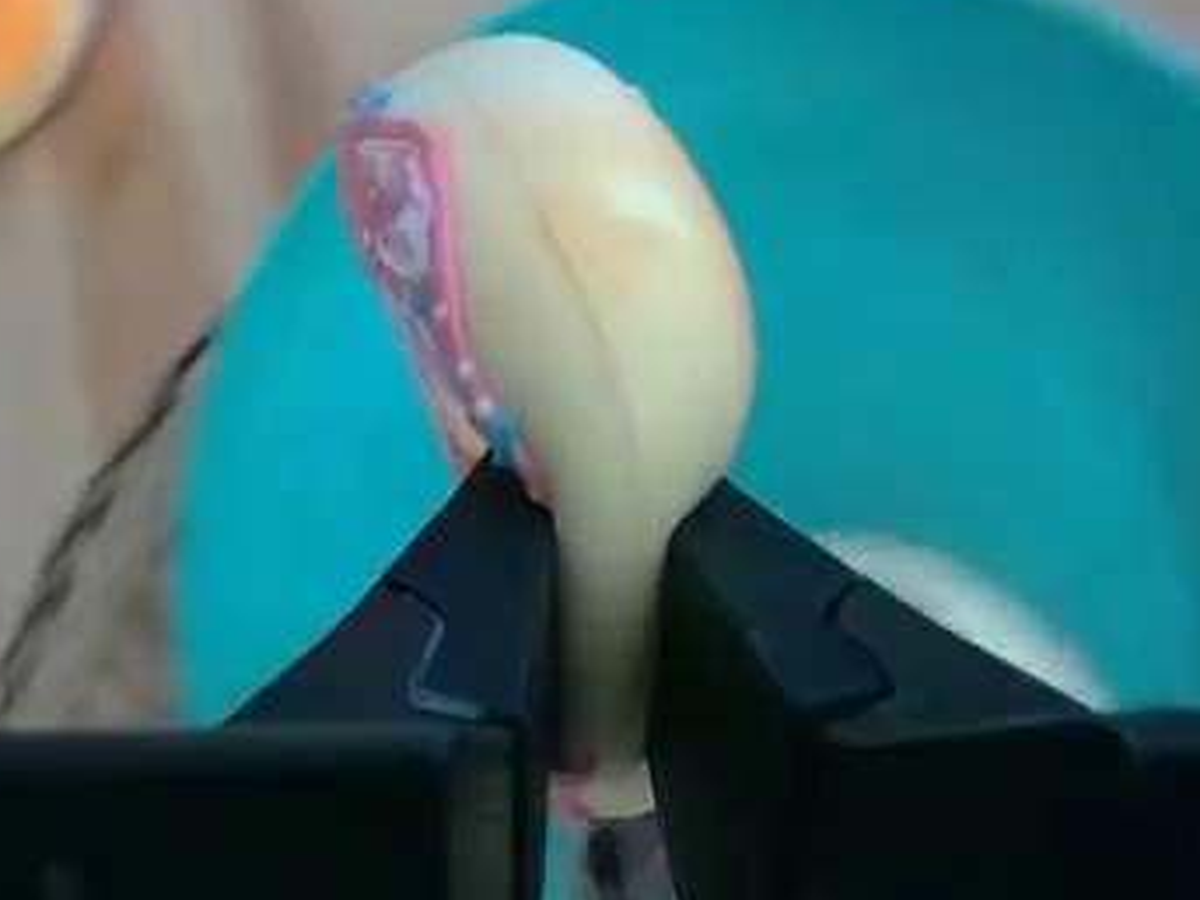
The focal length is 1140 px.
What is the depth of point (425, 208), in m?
0.092
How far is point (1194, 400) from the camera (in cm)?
17.1
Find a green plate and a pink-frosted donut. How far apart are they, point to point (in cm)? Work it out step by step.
Green plate: pixel (1135, 309), depth ≈ 17.8 cm
Pink-frosted donut: pixel (558, 327), depth ≈ 8.3 cm
Gap in the image plane ≈ 9.6 cm
Depth gap = 17.8 − 8.3 = 9.5 cm
Total distance = √(gap in the image plane² + depth gap²) = √(9.6² + 9.5²) = 13.5 cm
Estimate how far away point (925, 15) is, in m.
0.184
